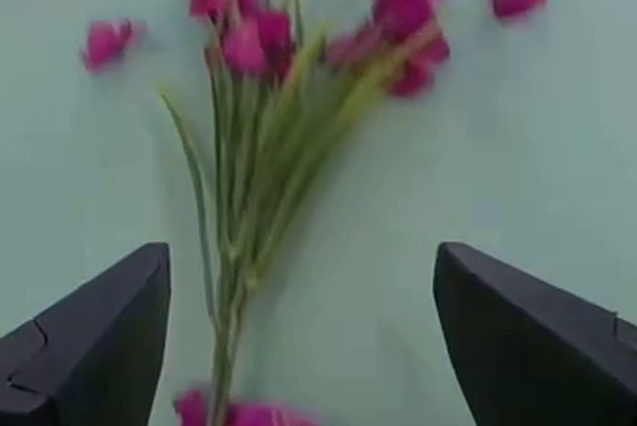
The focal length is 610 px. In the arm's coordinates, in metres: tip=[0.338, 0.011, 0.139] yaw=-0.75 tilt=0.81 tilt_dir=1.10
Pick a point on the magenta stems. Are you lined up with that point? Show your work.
Magenta stems: at (264, 47)
Where the gripper would land, going straight down: (390, 359)
Gap right in the picture ≈ -0.042 m
Gap up in the picture ≈ 0.133 m
Picture right, in the arm's axes = (cos(yaw), sin(yaw)) = (cos(-0.75), sin(-0.75)) = (0.732, -0.682)
Picture up, in the arm's axes = (-sin(yaw), cos(yaw)) = (0.682, 0.732)
Move = gap right × picture right + gap up × picture up = -0.042 × (0.732, -0.682) + 0.133 × (0.682, 0.732) = (0.060, 0.126) m
Goal = tip + move = (0.338, 0.011) + (0.060, 0.126) = (0.398, 0.137) m
Length of the move = √(0.060² + 0.126²) = 0.140 m
Lined up (within 0.02 m)? 0.140 ≥ 0.02, so no
